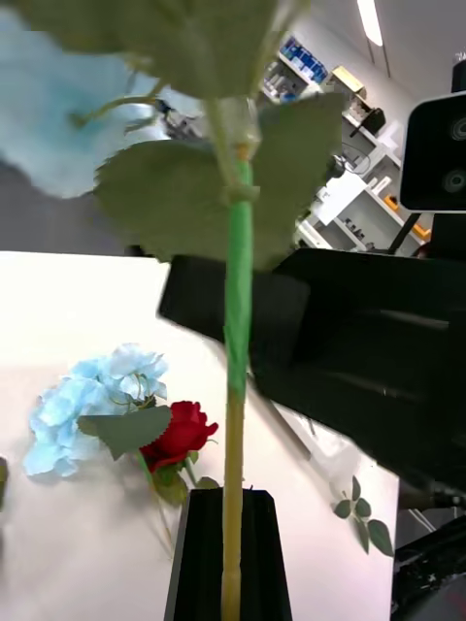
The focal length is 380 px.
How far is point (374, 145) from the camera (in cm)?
517.3
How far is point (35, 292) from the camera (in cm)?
50.6
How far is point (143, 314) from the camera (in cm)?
64.8
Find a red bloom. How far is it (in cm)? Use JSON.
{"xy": [186, 428], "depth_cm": 42.4}
